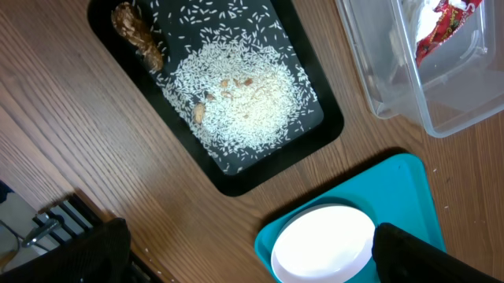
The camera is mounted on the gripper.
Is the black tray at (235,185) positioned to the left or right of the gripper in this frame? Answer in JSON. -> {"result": "left"}
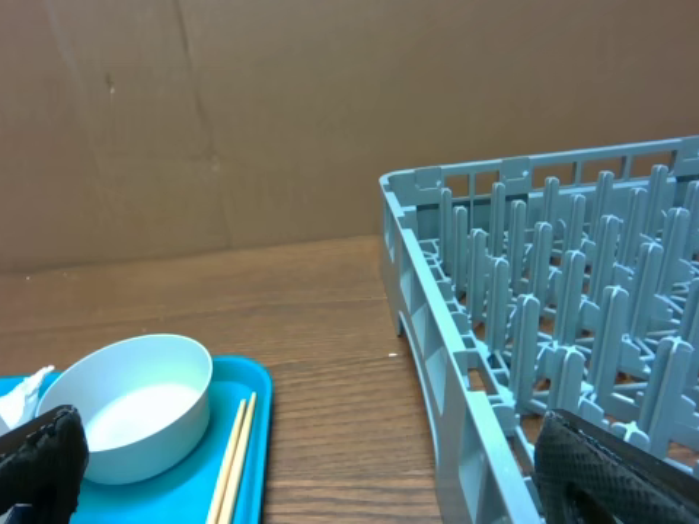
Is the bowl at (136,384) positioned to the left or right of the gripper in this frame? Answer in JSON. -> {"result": "left"}
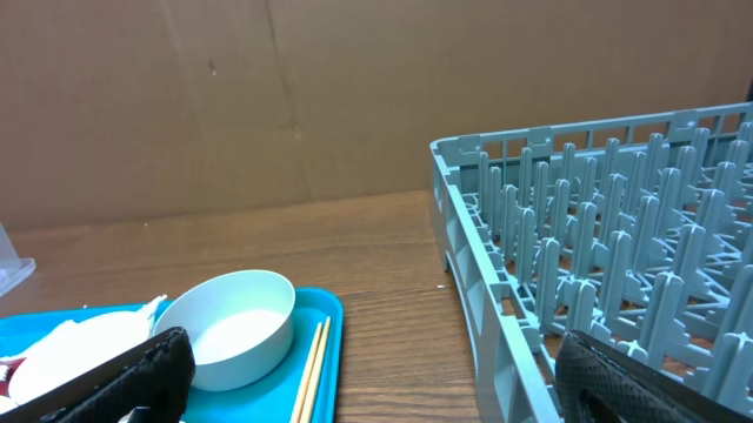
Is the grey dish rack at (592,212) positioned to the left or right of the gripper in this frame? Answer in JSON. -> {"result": "right"}
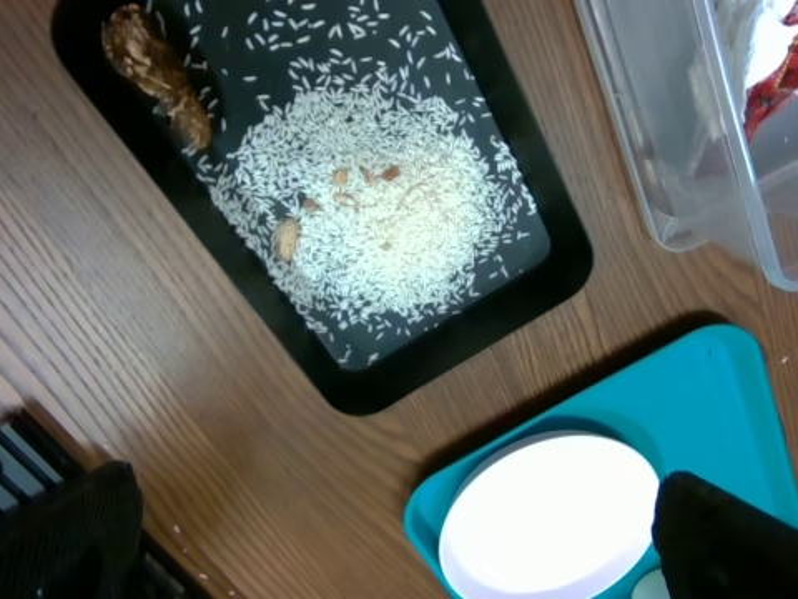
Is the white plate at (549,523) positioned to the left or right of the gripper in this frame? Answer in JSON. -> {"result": "right"}
